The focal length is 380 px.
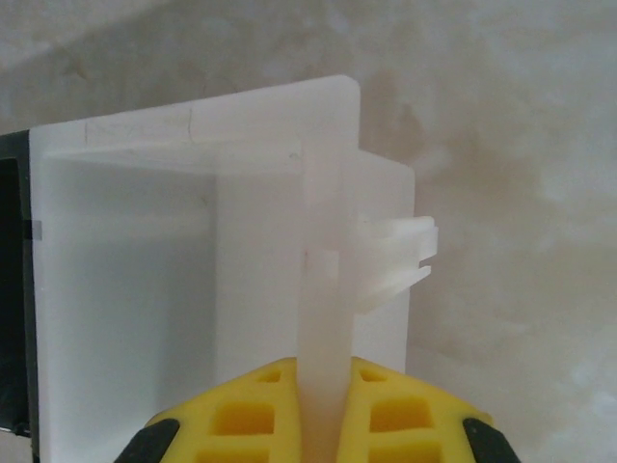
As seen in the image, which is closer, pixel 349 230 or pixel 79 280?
pixel 349 230

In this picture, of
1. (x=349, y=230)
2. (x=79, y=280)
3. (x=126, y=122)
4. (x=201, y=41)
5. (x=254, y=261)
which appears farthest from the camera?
(x=201, y=41)

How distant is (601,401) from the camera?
0.138 meters

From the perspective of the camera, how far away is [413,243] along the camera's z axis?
4.77 inches

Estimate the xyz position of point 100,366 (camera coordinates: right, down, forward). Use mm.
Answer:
(-80, 50, 145)

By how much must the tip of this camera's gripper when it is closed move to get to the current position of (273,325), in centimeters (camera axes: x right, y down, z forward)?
(-1.8, 0.8, 9.0)

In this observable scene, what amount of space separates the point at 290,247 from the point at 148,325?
70 millimetres

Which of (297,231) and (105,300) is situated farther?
(297,231)

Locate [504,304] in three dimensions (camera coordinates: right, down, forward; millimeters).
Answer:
(78, 27, 150)

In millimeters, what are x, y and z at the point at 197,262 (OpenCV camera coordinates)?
(-53, 13, 182)

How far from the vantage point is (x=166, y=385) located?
0.561 feet

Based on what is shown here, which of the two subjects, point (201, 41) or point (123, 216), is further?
point (201, 41)

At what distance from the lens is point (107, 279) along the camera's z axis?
0.475 feet

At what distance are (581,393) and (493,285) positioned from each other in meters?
0.049

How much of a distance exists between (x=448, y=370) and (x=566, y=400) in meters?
0.043

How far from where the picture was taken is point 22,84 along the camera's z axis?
296 mm

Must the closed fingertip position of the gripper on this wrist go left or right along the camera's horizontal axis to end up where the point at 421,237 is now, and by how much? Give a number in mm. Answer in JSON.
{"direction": "right", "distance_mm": 39}

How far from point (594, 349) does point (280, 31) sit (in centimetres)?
19.2

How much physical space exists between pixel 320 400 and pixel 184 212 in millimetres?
124

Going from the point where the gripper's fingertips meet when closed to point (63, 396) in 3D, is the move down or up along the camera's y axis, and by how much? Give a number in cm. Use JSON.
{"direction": "down", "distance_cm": 2.3}

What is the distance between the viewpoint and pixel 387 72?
6.46 inches

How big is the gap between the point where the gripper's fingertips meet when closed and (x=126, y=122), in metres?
0.082

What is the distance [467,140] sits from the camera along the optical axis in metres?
0.152

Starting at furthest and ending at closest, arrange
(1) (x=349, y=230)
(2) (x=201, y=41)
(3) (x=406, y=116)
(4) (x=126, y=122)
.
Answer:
1. (2) (x=201, y=41)
2. (3) (x=406, y=116)
3. (4) (x=126, y=122)
4. (1) (x=349, y=230)

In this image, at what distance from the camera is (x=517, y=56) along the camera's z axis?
141mm

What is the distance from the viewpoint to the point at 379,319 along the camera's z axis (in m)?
0.145

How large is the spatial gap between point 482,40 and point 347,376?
140 mm
